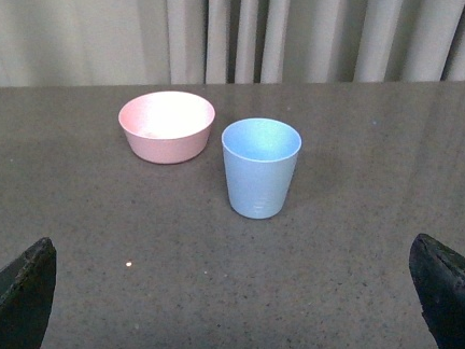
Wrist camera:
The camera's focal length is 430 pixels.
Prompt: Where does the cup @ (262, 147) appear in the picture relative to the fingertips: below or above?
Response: above

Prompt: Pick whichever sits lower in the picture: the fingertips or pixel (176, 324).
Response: pixel (176, 324)

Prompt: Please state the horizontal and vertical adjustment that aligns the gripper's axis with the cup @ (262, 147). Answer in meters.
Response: right by 0.061 m and down by 0.155 m

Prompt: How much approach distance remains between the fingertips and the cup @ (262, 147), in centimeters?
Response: about 32.2 cm

